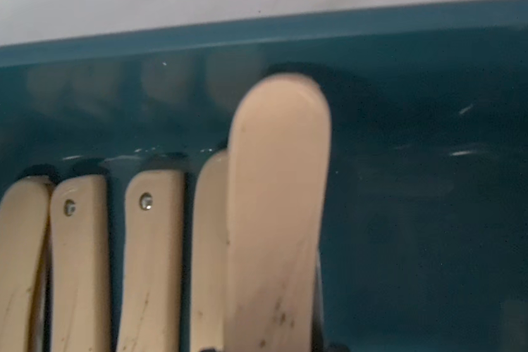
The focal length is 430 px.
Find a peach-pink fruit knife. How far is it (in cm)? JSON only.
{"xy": [277, 217], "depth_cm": 9.3}
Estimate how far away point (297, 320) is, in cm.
8.8
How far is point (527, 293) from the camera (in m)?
0.123
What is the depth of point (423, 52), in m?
0.095
